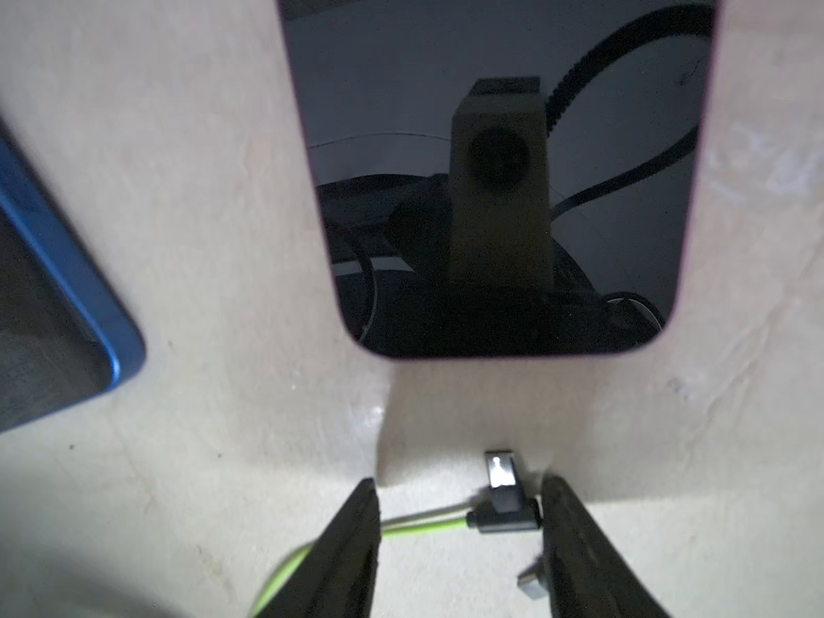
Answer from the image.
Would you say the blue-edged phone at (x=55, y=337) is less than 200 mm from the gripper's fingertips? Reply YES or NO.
YES
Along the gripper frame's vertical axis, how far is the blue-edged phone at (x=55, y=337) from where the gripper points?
41 mm up
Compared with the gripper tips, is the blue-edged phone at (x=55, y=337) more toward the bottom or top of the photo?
top
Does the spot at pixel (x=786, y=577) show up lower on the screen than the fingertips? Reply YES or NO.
YES
